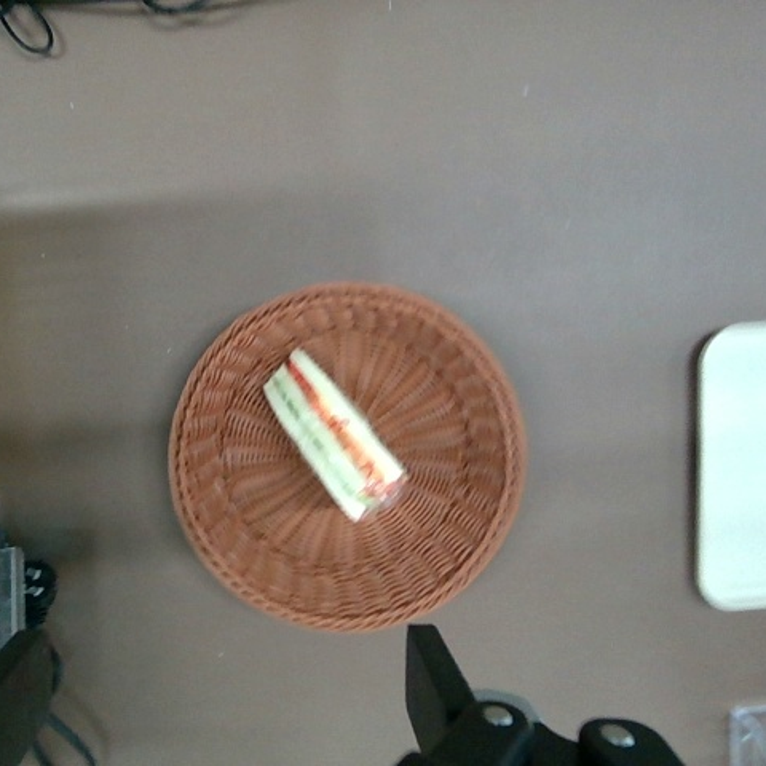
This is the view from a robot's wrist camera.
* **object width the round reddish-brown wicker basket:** 0.298m.
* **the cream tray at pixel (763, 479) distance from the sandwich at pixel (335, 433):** 0.417m.
